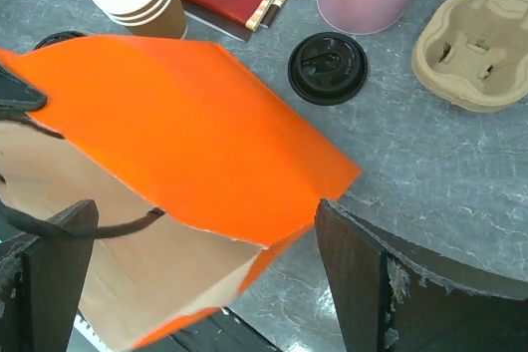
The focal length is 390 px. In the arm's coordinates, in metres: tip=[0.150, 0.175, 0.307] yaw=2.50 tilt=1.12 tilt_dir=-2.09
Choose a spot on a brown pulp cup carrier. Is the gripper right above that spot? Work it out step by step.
Brown pulp cup carrier: at (472, 52)
Where the gripper would land: (276, 234)
Offset right in the image: about 0.215 m
Offset up in the image: about 0.182 m
Image right, in the arm's axes = (cos(yaw), sin(yaw)) = (cos(2.50), sin(2.50)) = (-0.801, 0.598)
Image up, in the arm's axes = (-sin(yaw), cos(yaw)) = (-0.598, -0.801)
Move = offset right * image right + offset up * image up = 0.215 * (-0.801, 0.598) + 0.182 * (-0.598, -0.801) = (-0.281, -0.017) m
New position = tip + move = (0.150, 0.175) + (-0.281, -0.017) = (-0.131, 0.158) m
Length of the move = sqrt((-0.281)^2 + (-0.017)^2) = 0.282 m
Lined up (within 0.02 m)? 0.282 >= 0.02, so no
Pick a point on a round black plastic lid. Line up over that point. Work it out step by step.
Round black plastic lid: at (328, 62)
Where the gripper would land: (276, 234)
Offset right in the image: about 0.070 m
Offset up in the image: about 0.189 m
Image right, in the arm's axes = (cos(yaw), sin(yaw)) = (cos(2.50), sin(2.50)) = (-0.801, 0.598)
Image up, in the arm's axes = (-sin(yaw), cos(yaw)) = (-0.598, -0.801)
Move = offset right * image right + offset up * image up = 0.070 * (-0.801, 0.598) + 0.189 * (-0.598, -0.801) = (-0.169, -0.110) m
New position = tip + move = (0.150, 0.175) + (-0.169, -0.110) = (-0.019, 0.065) m
Length of the move = sqrt((-0.169)^2 + (-0.110)^2) = 0.202 m
Already lined up (within 0.02 m)? 0.202 >= 0.02, so no
